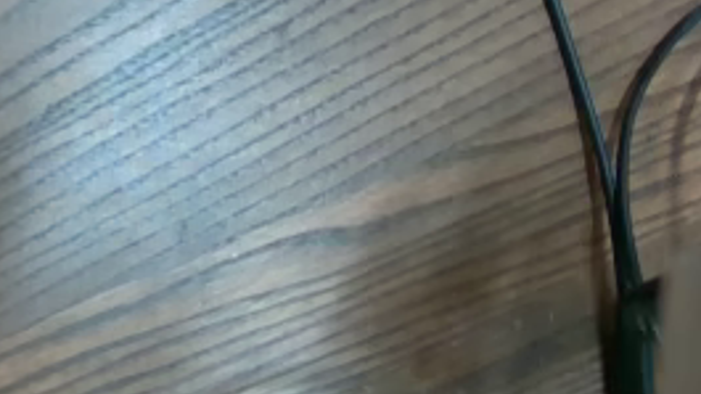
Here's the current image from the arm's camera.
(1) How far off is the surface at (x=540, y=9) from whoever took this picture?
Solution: Roughly 31.5cm.
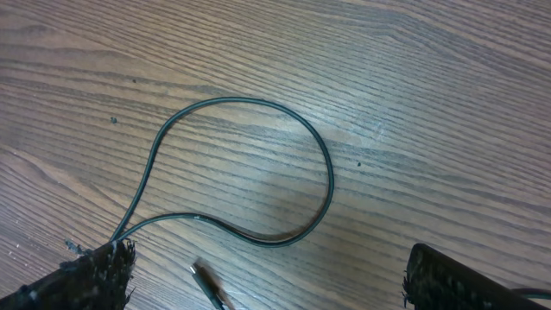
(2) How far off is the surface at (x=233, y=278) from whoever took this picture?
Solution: Roughly 23.1cm.
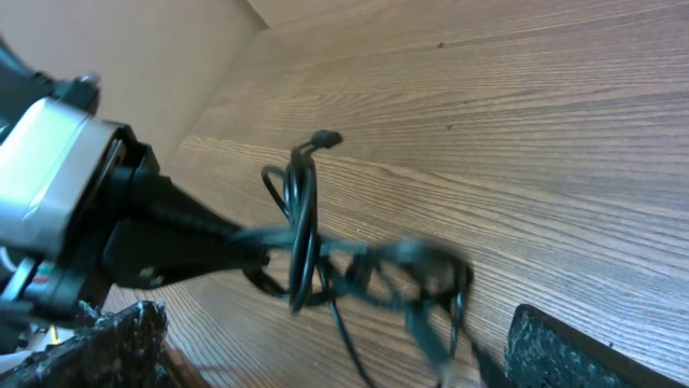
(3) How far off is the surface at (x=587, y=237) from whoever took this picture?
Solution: Roughly 28.2cm.
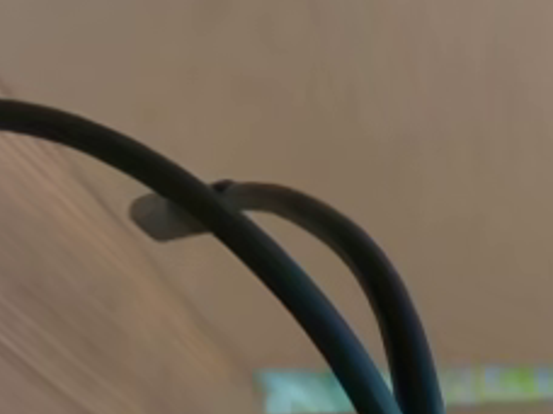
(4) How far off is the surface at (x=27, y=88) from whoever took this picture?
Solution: Roughly 63.0cm.
